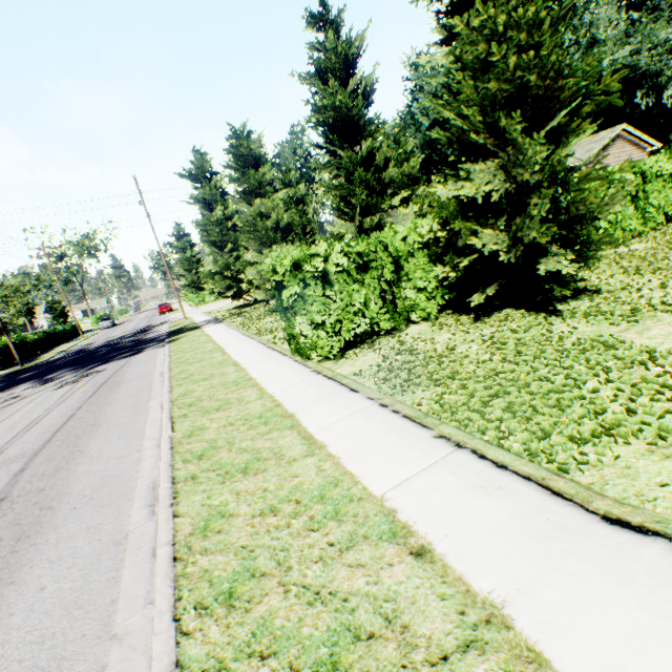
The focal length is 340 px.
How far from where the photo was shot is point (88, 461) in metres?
6.19

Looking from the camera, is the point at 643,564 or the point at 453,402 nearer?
the point at 643,564

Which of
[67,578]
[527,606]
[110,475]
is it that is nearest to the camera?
[527,606]

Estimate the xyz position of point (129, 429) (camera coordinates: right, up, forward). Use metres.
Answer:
(-4.44, -2.02, 7.24)

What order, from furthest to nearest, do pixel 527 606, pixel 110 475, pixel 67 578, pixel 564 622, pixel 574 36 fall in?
pixel 574 36, pixel 110 475, pixel 67 578, pixel 527 606, pixel 564 622

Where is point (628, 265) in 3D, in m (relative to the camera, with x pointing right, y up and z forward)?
(8.66, 2.10, 9.95)

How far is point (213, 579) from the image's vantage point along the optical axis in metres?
2.92

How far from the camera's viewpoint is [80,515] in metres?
4.58

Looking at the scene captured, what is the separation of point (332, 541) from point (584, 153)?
118ft

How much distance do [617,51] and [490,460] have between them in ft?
176

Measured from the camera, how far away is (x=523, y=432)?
12.9ft

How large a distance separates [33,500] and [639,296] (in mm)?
11946

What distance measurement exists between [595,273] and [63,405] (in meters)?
17.0

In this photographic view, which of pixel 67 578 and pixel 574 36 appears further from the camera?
pixel 574 36

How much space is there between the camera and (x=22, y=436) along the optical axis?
8672 mm

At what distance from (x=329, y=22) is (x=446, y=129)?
44.9m

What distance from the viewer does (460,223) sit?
24.5 ft

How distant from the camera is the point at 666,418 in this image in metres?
3.57

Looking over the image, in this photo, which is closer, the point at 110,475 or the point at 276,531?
the point at 276,531

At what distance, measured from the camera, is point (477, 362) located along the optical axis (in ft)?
19.8

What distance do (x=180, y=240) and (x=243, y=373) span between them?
47.3 m

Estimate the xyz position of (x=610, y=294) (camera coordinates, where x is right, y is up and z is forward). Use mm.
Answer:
(6336, 957, 7754)

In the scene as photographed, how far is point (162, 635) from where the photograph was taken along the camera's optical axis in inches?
100
